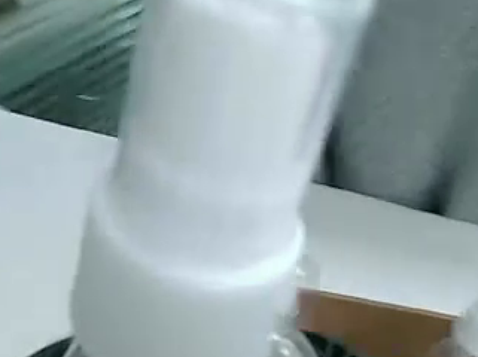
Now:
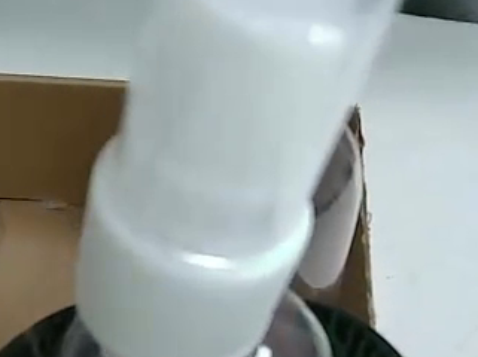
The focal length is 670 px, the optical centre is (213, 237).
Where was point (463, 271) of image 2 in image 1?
out of view
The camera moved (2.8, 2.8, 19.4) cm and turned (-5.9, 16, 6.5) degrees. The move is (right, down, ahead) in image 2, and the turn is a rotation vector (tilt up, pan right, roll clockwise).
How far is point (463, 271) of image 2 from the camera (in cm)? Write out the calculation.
Match in image 1: out of view, so can't triangulate
Estimated depth ≈ 24.3 cm
